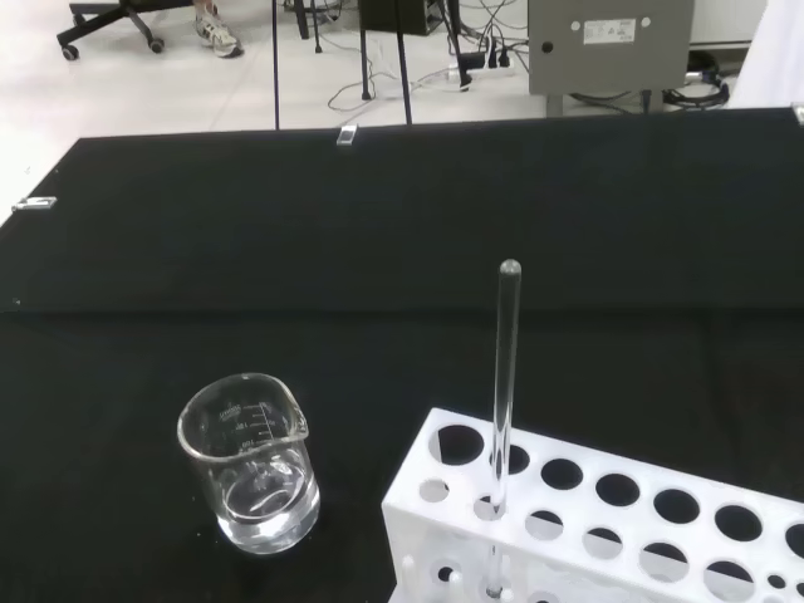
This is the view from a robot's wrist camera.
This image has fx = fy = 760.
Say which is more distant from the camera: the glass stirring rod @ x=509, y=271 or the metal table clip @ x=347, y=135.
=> the metal table clip
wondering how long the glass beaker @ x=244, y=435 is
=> roughly 11.4 cm
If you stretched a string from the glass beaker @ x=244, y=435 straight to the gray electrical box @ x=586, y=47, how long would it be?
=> roughly 205.1 cm
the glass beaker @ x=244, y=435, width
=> roughly 6.2 cm
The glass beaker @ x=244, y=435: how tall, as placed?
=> roughly 9.8 cm
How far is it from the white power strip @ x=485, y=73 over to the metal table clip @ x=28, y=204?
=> roughly 213.7 cm
